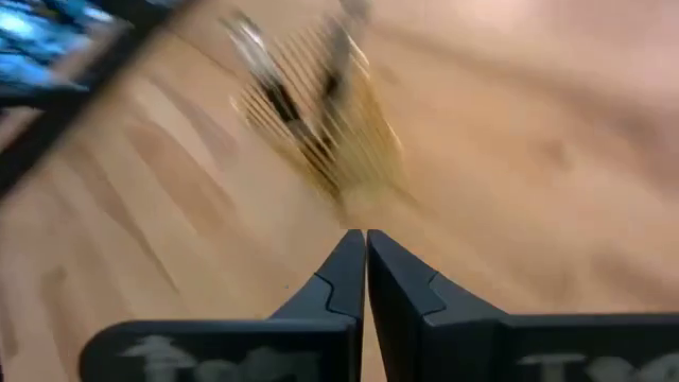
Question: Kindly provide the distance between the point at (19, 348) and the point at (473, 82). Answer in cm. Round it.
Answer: 49

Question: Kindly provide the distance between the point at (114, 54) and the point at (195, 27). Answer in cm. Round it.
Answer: 13

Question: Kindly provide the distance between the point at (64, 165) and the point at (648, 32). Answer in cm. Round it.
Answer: 62

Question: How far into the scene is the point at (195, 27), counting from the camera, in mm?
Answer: 464

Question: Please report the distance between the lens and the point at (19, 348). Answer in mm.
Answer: 338

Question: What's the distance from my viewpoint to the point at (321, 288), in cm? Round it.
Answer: 7

